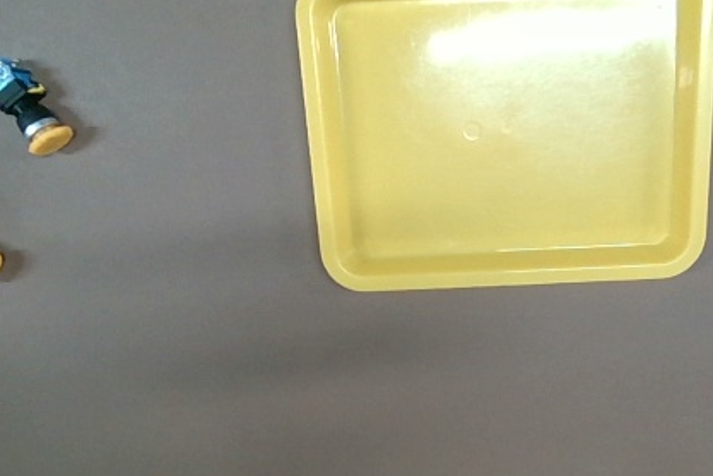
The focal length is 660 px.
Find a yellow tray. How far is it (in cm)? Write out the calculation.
Location: (506, 105)
Endpoints: (308, 132), (711, 108)
Span in pixels = √((711 − 308)² + (132 − 108)²) = 404 px
Real span ≈ 33.5 cm
Distance from the camera = focal length × real span ÷ span in pixels = 660 × 33.5 ÷ 404 = 54.7 cm
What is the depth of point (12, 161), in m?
0.589
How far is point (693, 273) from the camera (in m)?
0.599
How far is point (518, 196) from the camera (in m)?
0.587
